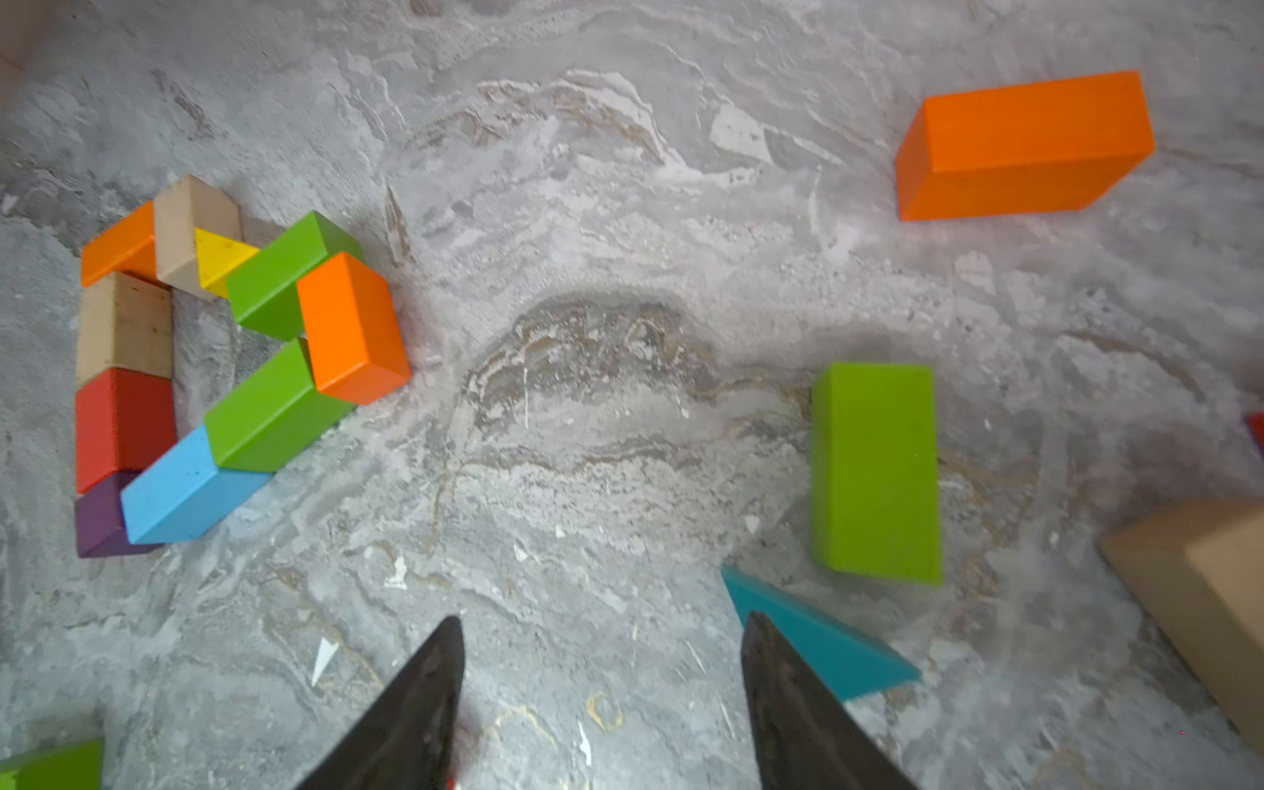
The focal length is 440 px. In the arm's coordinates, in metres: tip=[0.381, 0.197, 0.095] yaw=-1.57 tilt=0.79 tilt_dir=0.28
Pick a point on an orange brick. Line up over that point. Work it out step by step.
Orange brick: at (1024, 149)
Going straight down, the gripper lands at: (664, 594)
Error right in the image ≈ 0.127 m
Error up in the image ≈ 0.133 m
Image right, in the arm's axes = (cos(yaw), sin(yaw)) = (cos(-1.57), sin(-1.57)) = (0.001, -1.000)
Image up, in the arm's axes = (-sin(yaw), cos(yaw)) = (1.000, 0.001)
Move = error right · image right + error up · image up = 0.127 · (0.001, -1.000) + 0.133 · (1.000, 0.001) = (0.133, -0.127) m
Target = tip + move = (0.381, 0.197) + (0.133, -0.127) = (0.514, 0.070) m
Length of the move = √(0.133² + (-0.127)²) = 0.184 m
Lined up to begin with (within 0.02 m)? 0.184 ≥ 0.02, so no
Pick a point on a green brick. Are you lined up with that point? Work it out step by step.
Green brick: at (875, 470)
Going straight down, the gripper lands at: (664, 594)
Error right in the image ≈ 0.070 m
Error up in the image ≈ 0.038 m
Image right, in the arm's axes = (cos(yaw), sin(yaw)) = (cos(-1.57), sin(-1.57)) = (0.001, -1.000)
Image up, in the arm's axes = (-sin(yaw), cos(yaw)) = (1.000, 0.001)
Move = error right · image right + error up · image up = 0.070 · (0.001, -1.000) + 0.038 · (1.000, 0.001) = (0.038, -0.070) m
Target = tip + move = (0.381, 0.197) + (0.038, -0.070) = (0.419, 0.127) m
Length of the move = √(0.038² + (-0.070)²) = 0.080 m
Lined up (within 0.02 m)? 0.080 ≥ 0.02, so no
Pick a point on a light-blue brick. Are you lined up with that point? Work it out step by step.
Light-blue brick: at (182, 495)
Going straight down, the gripper lands at: (664, 594)
Error right in the image ≈ -0.222 m
Error up in the image ≈ 0.034 m
Image right, in the arm's axes = (cos(yaw), sin(yaw)) = (cos(-1.57), sin(-1.57)) = (0.001, -1.000)
Image up, in the arm's axes = (-sin(yaw), cos(yaw)) = (1.000, 0.001)
Move = error right · image right + error up · image up = -0.222 · (0.001, -1.000) + 0.034 · (1.000, 0.001) = (0.034, 0.222) m
Target = tip + move = (0.381, 0.197) + (0.034, 0.222) = (0.415, 0.419) m
Length of the move = √(0.034² + 0.222²) = 0.225 m
Lined up (within 0.02 m)? 0.225 ≥ 0.02, so no
